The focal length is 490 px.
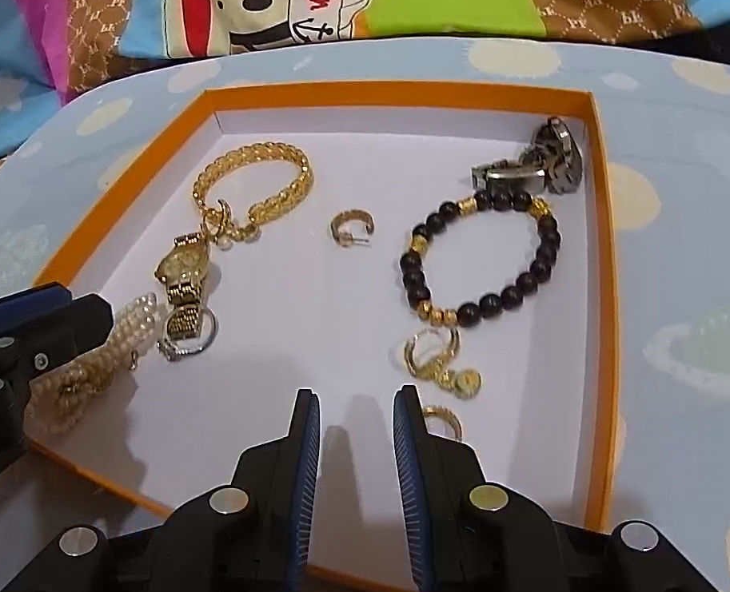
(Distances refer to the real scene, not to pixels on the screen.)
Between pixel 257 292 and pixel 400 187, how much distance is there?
78 mm

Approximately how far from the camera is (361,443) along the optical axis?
0.471 feet

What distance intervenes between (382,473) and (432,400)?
0.03 metres

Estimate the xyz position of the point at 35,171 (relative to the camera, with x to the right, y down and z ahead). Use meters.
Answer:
(-0.252, -0.094, 0.310)

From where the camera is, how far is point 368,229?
20.0cm

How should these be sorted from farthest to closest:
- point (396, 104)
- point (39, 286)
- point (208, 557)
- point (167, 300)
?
point (396, 104) > point (167, 300) > point (39, 286) > point (208, 557)

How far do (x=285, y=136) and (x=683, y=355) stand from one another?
22.0 centimetres

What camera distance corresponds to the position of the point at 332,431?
14.8 cm

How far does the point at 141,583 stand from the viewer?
2.55 inches

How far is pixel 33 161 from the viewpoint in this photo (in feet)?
1.06

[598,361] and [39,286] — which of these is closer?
[598,361]

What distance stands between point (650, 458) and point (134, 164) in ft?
0.80

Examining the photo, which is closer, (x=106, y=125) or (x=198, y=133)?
(x=198, y=133)

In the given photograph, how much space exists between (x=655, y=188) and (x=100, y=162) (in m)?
0.33

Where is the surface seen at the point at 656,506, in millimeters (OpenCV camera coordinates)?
(82, 59, 113)

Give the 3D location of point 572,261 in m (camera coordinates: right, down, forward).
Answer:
(0.076, -0.012, 0.171)

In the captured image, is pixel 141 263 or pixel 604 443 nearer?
pixel 604 443

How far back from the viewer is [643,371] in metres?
0.14

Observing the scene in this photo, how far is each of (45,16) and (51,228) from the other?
16.70 inches

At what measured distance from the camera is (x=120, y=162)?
282 millimetres

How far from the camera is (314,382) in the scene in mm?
160

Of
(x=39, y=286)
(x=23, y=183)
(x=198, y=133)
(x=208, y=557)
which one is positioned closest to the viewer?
(x=208, y=557)

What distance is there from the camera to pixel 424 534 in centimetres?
7.4
